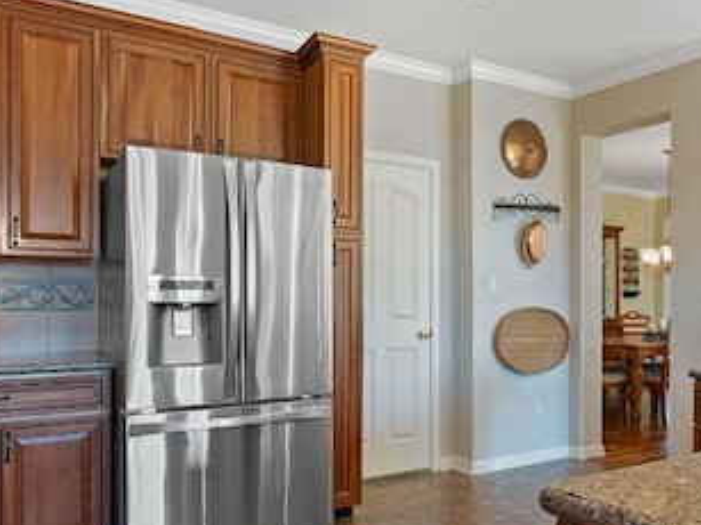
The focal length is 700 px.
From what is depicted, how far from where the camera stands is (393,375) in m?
4.35

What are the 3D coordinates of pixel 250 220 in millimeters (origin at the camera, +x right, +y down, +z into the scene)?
(-412, -172, 3143)

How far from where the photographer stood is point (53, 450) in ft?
9.69

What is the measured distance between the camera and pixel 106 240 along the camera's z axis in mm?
3286

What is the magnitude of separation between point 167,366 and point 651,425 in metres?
4.40

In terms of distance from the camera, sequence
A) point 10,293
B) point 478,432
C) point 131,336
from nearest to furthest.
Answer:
point 131,336, point 10,293, point 478,432

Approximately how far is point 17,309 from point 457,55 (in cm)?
279

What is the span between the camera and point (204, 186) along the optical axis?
10.0 feet

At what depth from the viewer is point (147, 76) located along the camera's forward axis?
11.5 ft

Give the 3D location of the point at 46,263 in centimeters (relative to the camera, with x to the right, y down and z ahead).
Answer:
(-138, 2, 352)

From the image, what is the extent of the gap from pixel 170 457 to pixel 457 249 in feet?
7.63

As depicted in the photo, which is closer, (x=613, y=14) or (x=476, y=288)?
(x=613, y=14)

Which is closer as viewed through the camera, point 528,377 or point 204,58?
point 204,58

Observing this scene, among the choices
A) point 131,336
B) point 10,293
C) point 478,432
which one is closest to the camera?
point 131,336

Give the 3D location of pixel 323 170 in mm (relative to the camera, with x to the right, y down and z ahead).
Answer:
(-108, -426, 3392)

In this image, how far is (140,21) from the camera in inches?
137

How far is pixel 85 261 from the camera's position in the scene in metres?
3.51

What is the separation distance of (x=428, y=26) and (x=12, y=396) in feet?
8.83

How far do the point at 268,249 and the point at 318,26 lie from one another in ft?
4.84

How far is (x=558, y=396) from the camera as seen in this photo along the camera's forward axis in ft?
15.3

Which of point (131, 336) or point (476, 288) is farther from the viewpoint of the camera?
point (476, 288)

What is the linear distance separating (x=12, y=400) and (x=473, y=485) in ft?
8.14

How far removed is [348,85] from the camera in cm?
366
